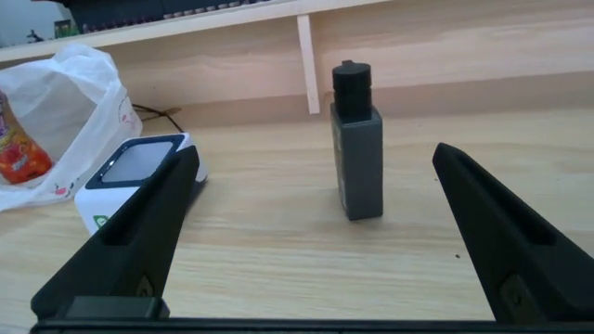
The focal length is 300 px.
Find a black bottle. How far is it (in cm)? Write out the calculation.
Location: (354, 111)
Edge pixels: (351, 62), (364, 218)
Apparent size = √((364 - 351)² + (218 - 62)²) = 157 px
Real size ≈ 13.9 cm
Distance from the camera = focal length × real size / apparent size = 300 × 13.9 / 157 = 26.6 cm
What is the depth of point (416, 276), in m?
0.227
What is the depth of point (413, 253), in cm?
24.4
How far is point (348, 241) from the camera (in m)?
0.267
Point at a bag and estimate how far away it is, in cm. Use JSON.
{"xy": [65, 91], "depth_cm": 54.0}
